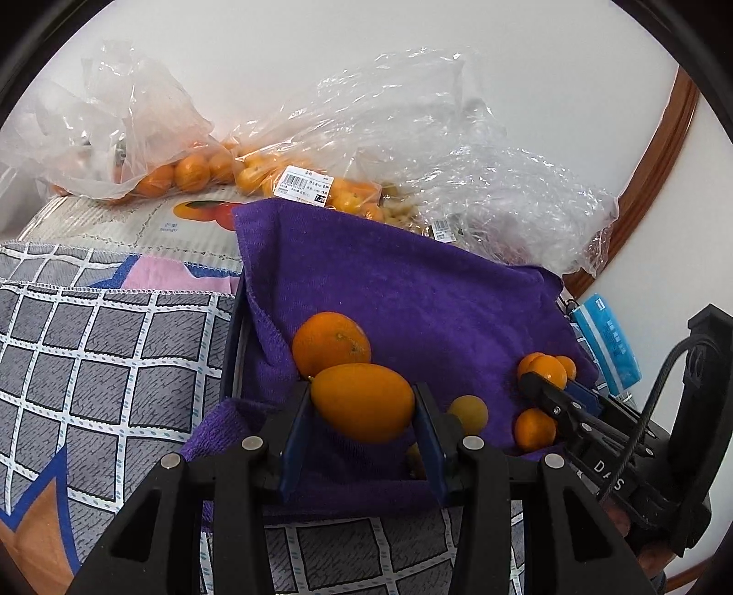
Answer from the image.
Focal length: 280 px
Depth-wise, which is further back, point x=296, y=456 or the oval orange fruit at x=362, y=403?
The oval orange fruit at x=362, y=403

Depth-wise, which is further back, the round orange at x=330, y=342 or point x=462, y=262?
Point x=462, y=262

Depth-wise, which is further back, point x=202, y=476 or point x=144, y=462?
Point x=144, y=462

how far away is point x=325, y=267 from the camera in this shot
0.211 metres

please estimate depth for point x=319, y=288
0.198 metres

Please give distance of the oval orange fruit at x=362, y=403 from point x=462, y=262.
0.213 metres

